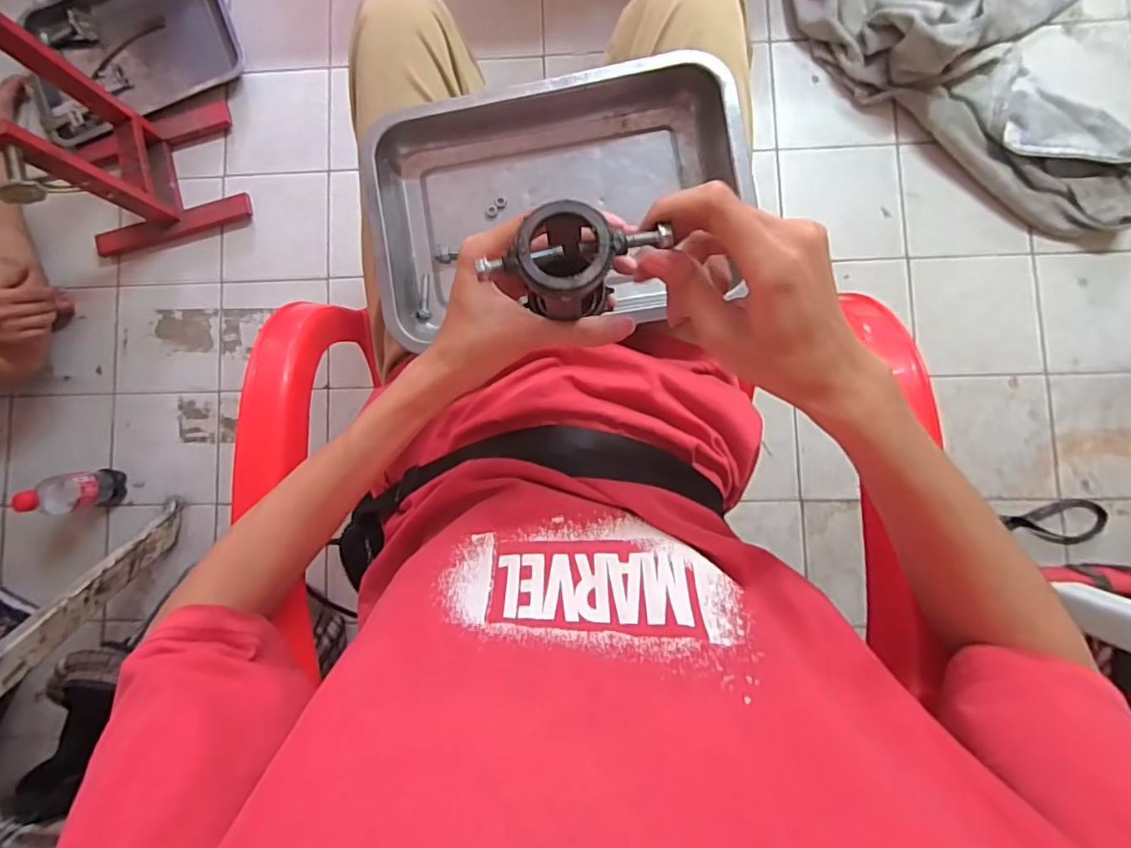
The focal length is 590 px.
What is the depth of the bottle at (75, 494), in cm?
96.8
